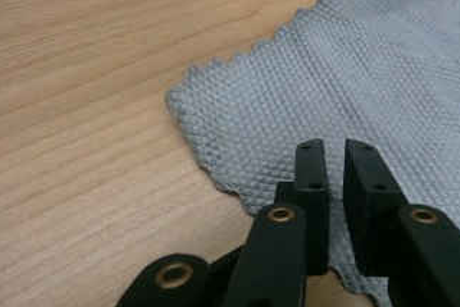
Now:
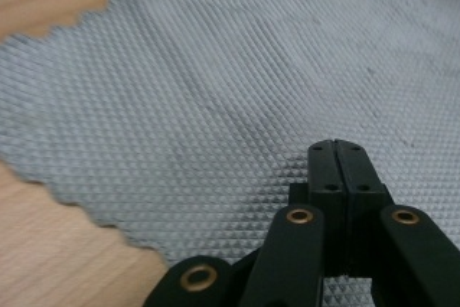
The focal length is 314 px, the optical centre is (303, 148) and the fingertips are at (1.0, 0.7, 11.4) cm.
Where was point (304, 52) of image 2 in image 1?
[450, 92]
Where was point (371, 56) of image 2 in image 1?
out of view
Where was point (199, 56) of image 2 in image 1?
[356, 88]
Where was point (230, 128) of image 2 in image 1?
[389, 158]
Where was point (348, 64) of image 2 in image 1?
out of view
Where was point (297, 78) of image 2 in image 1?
[446, 116]
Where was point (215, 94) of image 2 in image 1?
[374, 125]
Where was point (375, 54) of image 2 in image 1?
out of view
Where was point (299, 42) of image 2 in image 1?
[444, 82]
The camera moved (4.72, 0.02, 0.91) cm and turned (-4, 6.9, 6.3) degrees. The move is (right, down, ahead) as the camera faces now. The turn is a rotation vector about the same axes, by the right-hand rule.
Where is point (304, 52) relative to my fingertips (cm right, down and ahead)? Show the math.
In image 1: (450, 92)
Lens distortion: small
With the camera's turn undone = (450, 92) rotated by (4, -6.9, -6.3) degrees = (400, 59)
Parallax in x = 400 - 304 = 96 px
Pixels from centre = 400 - 303 = 97 px
Depth = (focal length * move right - pixels from centre * move ahead) / parallax = (314 * 4.72 - 97 * 0.91) / 96 = (1482.08 - 88.27) / 96 = 1393.81 / 96 = 14.5 cm
Right of the camera = (x - centre x) * depth / focal length = (304 - 303) * 14.5 / 314 = 0.0 cm
Down from the camera = (y - centre y) * depth / focal length = (52 - 148) * 14.5 / 314 = -4.4 cm
Offset = (right, down, depth) - fingertips = (0.0, -4.4, 14.5) - (1.0, 0.7, 11.4) = (-1.0, -5.1, 3.1) cm
Is that point where the fingertips would close? no
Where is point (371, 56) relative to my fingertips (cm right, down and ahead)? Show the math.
In image 1: out of view, so can't triangulate
Estimated depth: about 15.2 cm
Right of the camera = (x - centre x) * depth / focal length = (371 - 303) * 15.2 / 314 = 3.3 cm
Down from the camera = (y - centre y) * depth / focal length = (56 - 148) * 15.2 / 314 = -4.5 cm
Offset = (right, down, depth) - fingertips = (3.3, -4.5, 15.2) - (1.0, 0.7, 11.4) = (2.3, -5.2, 3.8) cm
Is that point where the fingertips would close? no
